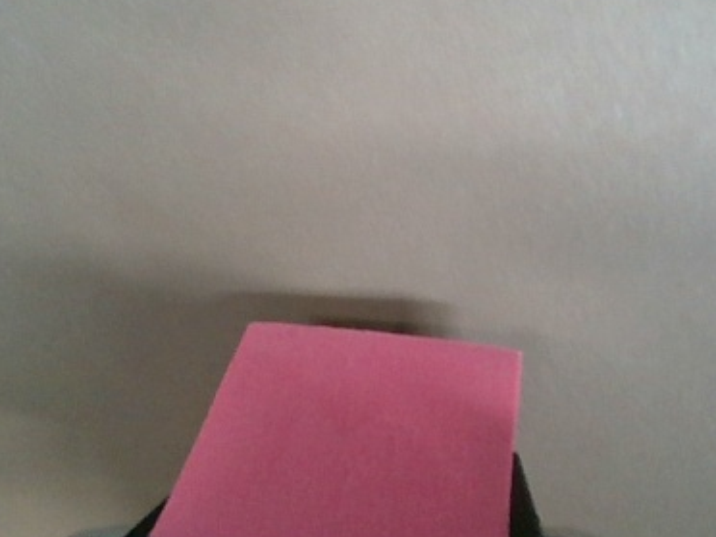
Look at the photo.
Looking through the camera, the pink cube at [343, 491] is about 0.124m away.
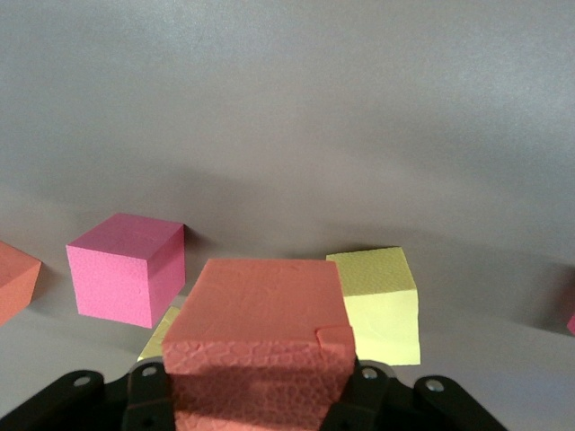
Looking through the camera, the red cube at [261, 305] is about 0.123m away.
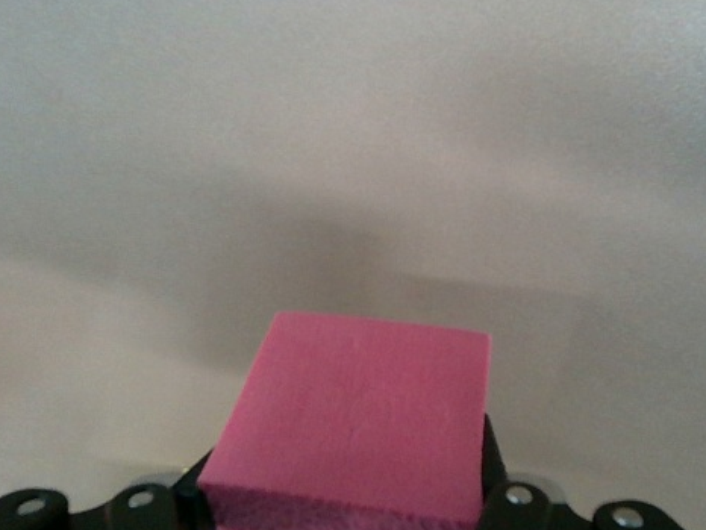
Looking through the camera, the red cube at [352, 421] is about 0.130m away.
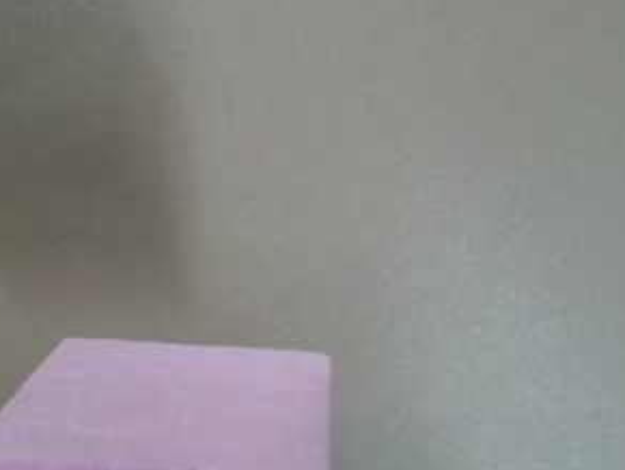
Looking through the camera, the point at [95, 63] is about 0.268m away.
